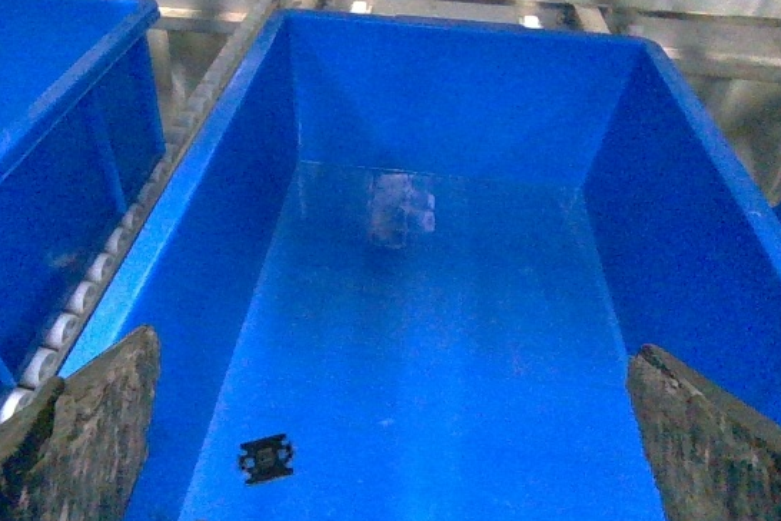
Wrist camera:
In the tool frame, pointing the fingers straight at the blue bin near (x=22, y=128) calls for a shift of 0.217 metres to the left and 0.062 metres down.
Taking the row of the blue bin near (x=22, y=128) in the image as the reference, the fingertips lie below it.
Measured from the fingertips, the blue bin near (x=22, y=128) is 0.358 metres away.
